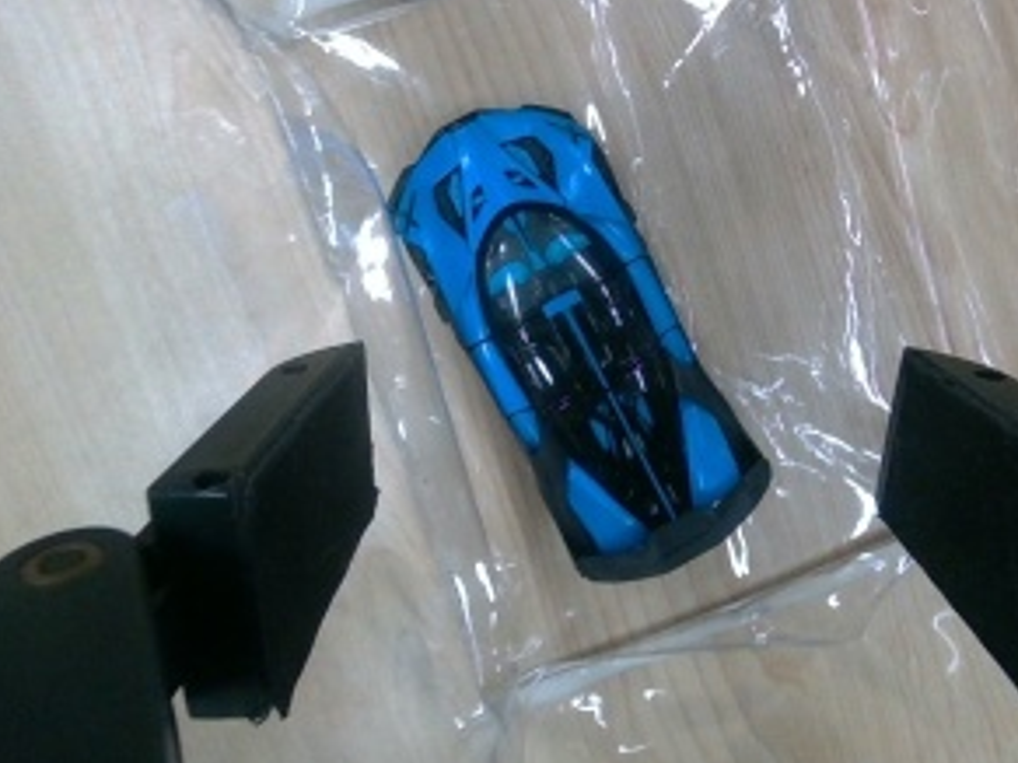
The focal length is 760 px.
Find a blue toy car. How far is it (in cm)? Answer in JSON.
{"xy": [512, 218], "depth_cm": 22.8}
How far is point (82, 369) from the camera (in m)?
0.240
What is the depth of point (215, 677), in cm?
7.1
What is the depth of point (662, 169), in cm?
25.5
